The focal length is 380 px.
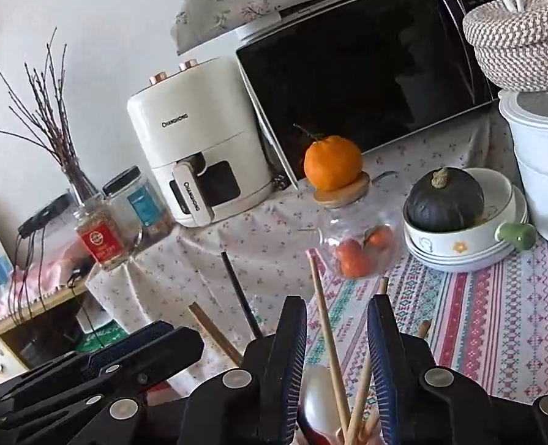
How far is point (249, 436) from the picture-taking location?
0.224ft

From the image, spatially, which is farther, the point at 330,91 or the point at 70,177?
the point at 70,177

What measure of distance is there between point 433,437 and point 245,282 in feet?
2.31

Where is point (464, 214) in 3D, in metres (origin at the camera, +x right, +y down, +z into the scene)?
(0.221, -0.008, 0.400)

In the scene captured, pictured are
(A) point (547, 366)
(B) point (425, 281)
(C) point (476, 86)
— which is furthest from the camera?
(C) point (476, 86)

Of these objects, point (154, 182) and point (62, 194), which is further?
point (62, 194)

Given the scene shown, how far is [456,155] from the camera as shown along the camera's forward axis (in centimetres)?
61.6

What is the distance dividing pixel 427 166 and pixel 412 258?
0.21 meters

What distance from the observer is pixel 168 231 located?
2.525ft

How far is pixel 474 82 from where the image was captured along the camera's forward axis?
0.53 meters

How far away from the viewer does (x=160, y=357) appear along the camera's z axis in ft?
0.55

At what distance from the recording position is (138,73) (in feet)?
2.77

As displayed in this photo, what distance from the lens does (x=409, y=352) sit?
86 millimetres

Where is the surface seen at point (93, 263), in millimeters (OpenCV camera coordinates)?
(-447, 101, 852)

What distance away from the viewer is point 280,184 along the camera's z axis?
723 millimetres

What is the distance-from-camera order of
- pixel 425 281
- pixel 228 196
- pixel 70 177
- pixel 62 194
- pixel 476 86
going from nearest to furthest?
pixel 425 281
pixel 476 86
pixel 228 196
pixel 70 177
pixel 62 194

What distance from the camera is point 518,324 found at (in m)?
0.32

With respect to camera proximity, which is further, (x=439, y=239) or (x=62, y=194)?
(x=62, y=194)

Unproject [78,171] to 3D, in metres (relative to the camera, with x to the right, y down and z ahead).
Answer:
(-0.526, -0.128, 0.905)

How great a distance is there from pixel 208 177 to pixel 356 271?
31.8 centimetres

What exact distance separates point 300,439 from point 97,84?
36.37 inches

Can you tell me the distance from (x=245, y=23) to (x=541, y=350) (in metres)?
0.54

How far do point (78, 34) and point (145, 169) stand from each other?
1.459ft
